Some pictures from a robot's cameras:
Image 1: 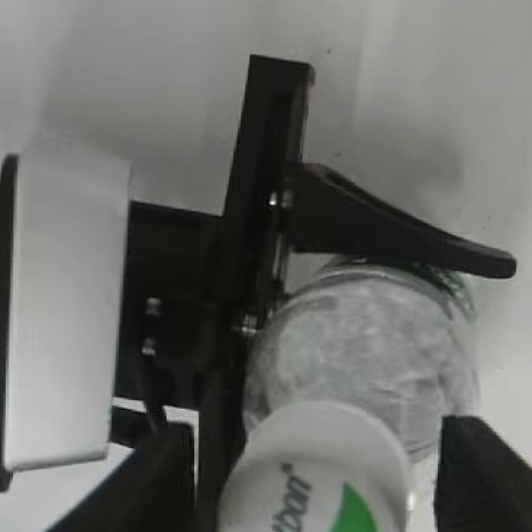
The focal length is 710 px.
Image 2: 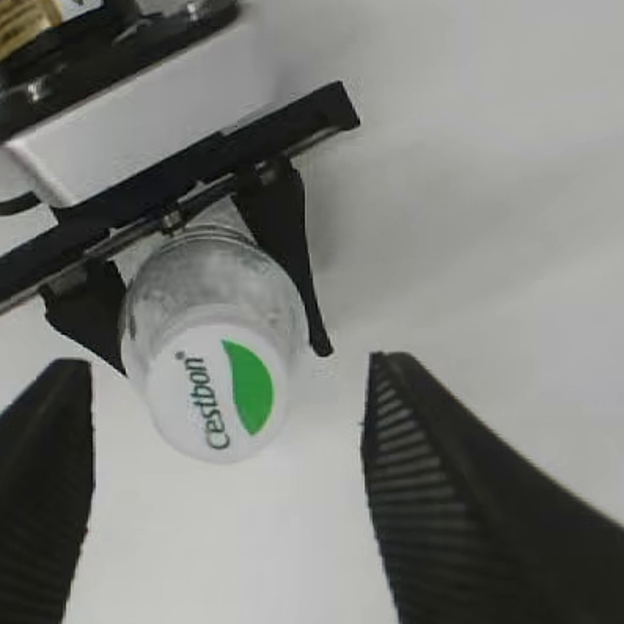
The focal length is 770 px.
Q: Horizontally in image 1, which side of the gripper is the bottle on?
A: Right
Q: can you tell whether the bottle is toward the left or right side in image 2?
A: Left
